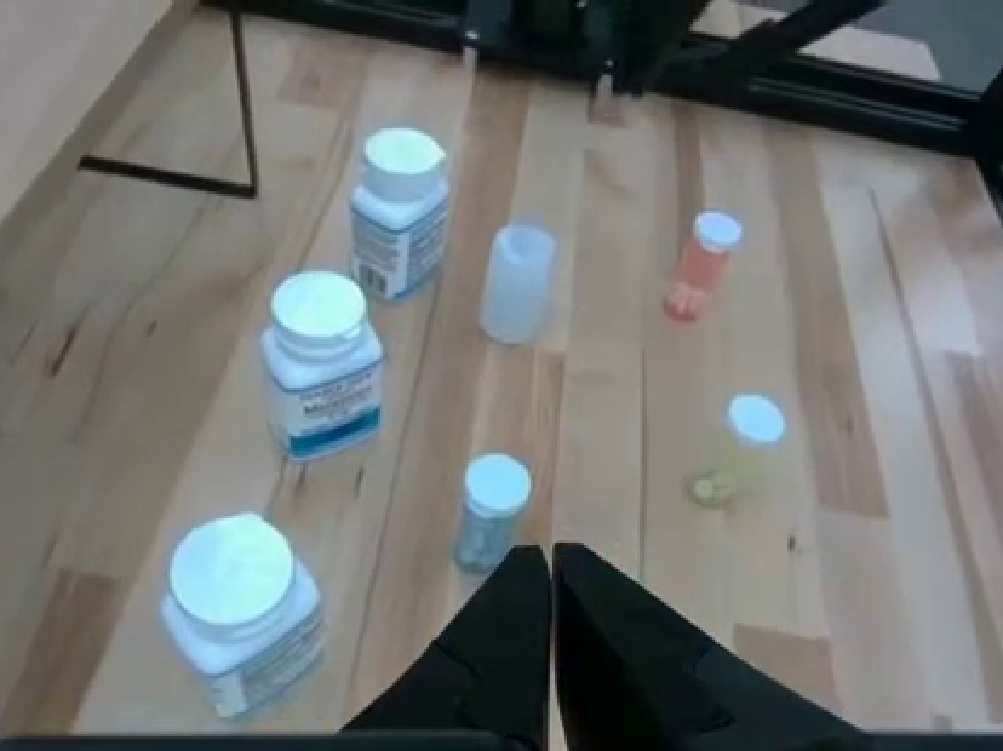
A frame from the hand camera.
Operator: Before the grasp: does the white cap at pixel [497, 483] fit within a 2.4 inches grip aperture? Yes or no?
Robot: yes
Operator: how wide the small bottle at pixel [318, 342] is in inches? No need to be exact. Answer in a sentence.
Robot: I'd estimate 2 inches.
Operator: In three-dimensional space, how far apart are the small bottle at pixel [318, 342] and the white cap at pixel [497, 483] in inches? No need to be exact. Tell me briefly.
Robot: Just about 4 inches.
